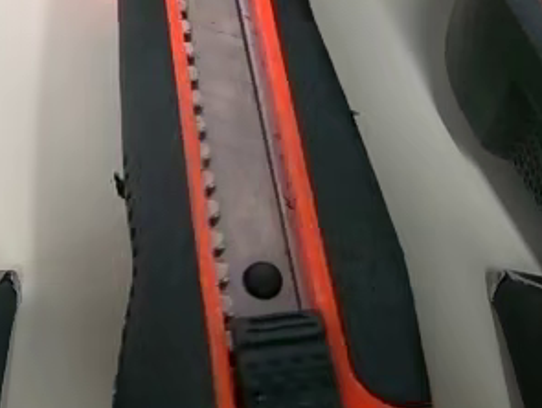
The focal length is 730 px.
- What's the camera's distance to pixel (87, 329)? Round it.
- roughly 10 centimetres
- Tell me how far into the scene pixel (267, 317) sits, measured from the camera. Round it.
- roughly 8 centimetres
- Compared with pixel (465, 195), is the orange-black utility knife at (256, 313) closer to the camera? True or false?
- true
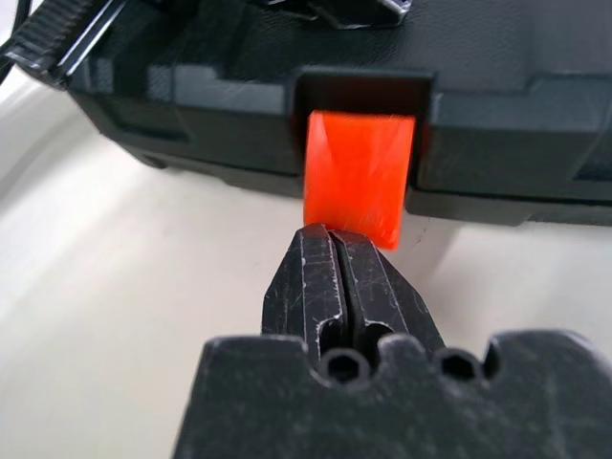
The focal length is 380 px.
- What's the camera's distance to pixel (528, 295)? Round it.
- roughly 12 centimetres
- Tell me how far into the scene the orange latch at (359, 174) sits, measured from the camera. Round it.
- roughly 10 centimetres
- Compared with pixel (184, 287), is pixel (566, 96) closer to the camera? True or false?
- true
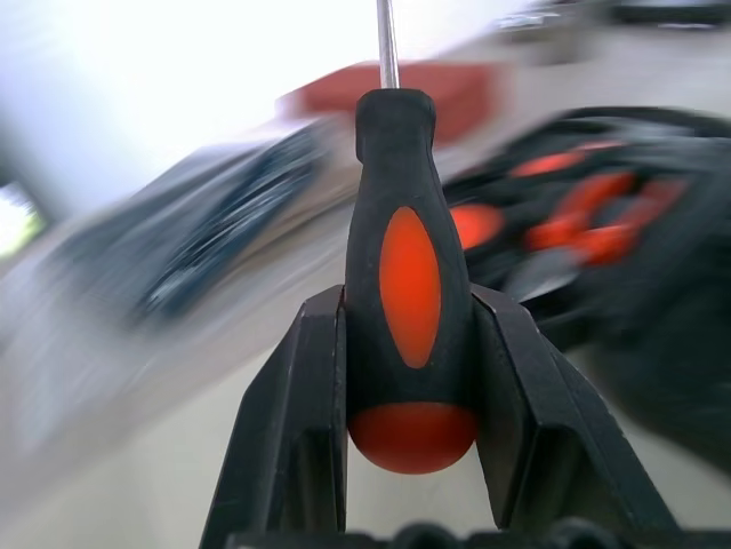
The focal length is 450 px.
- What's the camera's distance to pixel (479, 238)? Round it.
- roughly 26 centimetres
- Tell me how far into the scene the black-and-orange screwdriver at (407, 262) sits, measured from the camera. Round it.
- roughly 8 centimetres
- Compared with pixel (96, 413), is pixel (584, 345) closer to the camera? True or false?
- true
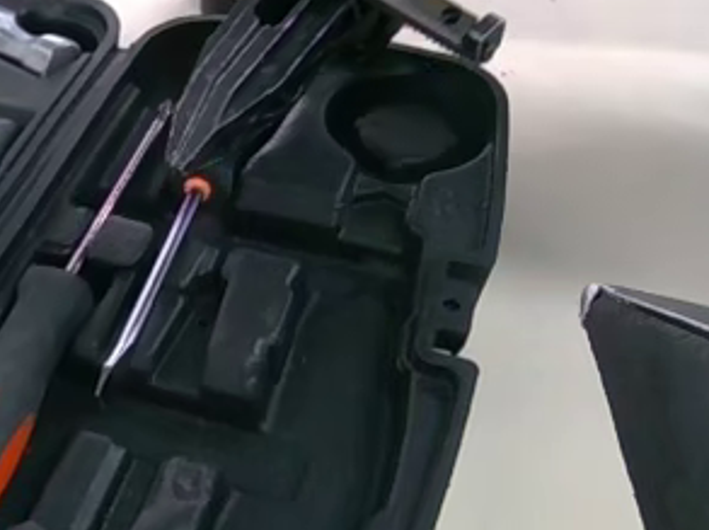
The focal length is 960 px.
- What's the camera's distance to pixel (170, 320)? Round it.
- roughly 27 centimetres
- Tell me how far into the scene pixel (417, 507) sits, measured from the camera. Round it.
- roughly 23 centimetres
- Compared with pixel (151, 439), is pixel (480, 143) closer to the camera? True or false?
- false
